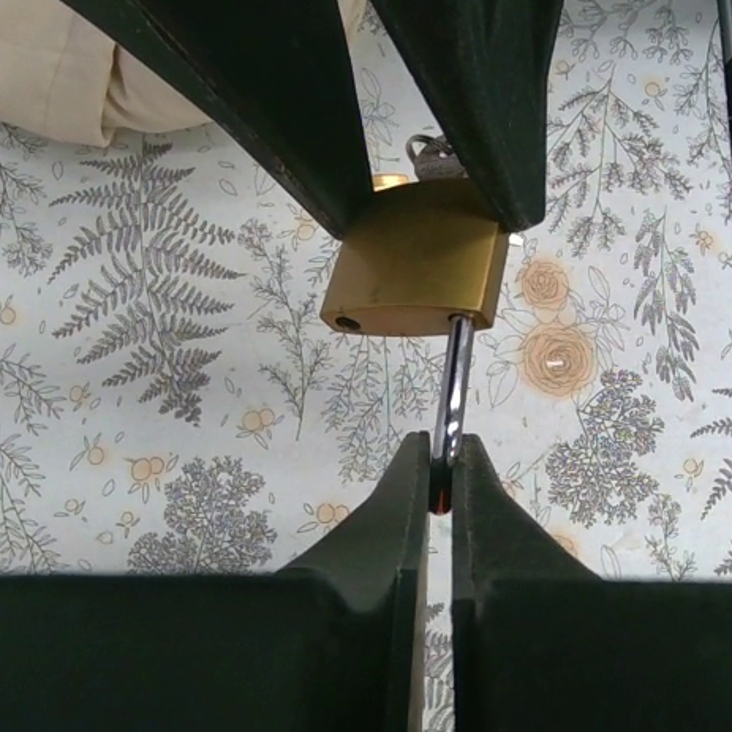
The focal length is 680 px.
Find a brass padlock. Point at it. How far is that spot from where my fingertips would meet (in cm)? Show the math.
Where the fingertips would meet: at (443, 445), depth ≈ 14.9 cm
Brass padlock: at (419, 266), depth ≈ 13.3 cm
Ahead = object depth - fingertip depth = 13.3 - 14.9 = -1.6 cm
Right of the fingertips ≈ -0.4 cm
Down from the fingertips ≈ -3.7 cm
Total distance = √(ahead² + right² + down²) = √((-1.6)² + (-0.4)² + (-3.7)²) = 4.1 cm
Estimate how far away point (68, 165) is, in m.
0.367
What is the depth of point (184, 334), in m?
0.356
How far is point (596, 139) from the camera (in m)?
0.392
